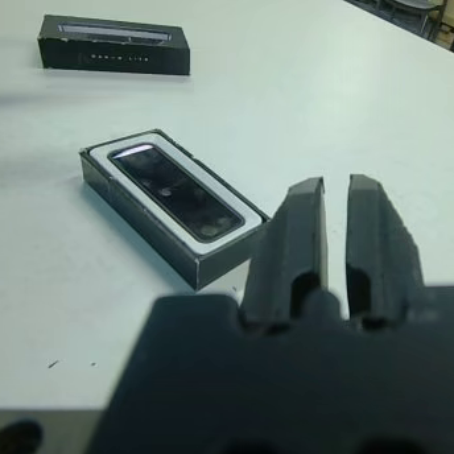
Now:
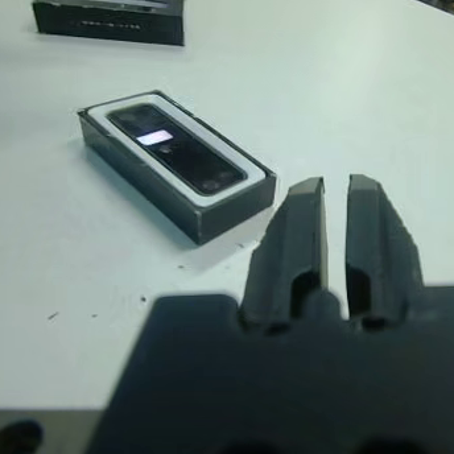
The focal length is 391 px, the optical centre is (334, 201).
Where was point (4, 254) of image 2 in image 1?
[6, 298]
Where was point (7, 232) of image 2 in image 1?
[9, 276]
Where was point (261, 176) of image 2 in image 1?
[258, 221]
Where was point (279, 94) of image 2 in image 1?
[274, 130]
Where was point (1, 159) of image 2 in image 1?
[2, 197]
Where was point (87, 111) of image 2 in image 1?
[89, 151]
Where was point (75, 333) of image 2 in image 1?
[77, 381]
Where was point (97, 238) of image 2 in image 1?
[96, 282]
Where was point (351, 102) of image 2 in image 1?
[343, 139]
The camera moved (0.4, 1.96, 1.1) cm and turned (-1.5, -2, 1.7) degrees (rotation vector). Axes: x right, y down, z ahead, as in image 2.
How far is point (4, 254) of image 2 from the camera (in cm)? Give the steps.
Same point in image 1: (6, 298)
Lens distortion: small
With the camera's turn undone = (6, 298) rotated by (1.5, 2, -1.7) degrees = (33, 294)
Parallax in y = 294 - 254 = 40 px
Pixels from centre = 294 - 201 = 93 px
Depth = (focal length * move down - pixels from centre * move ahead) / parallax = (391 * 1.96 - 93 * 1.1) / 40 = (766.36 - 102.3) / 40 = 664.06 / 40 = 16.6 cm
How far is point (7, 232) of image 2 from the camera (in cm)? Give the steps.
Same point in image 1: (9, 276)
Lens distortion: small
With the camera's turn undone = (9, 276) rotated by (1.5, 2, -1.7) degrees = (35, 273)
Parallax in y = 273 - 232 = 41 px
Pixels from centre = 273 - 201 = 72 px
Depth = (focal length * move down - pixels from centre * move ahead) / parallax = (391 * 1.96 - 72 * 1.1) / 41 = (766.36 - 79.2) / 41 = 687.16 / 41 = 16.8 cm
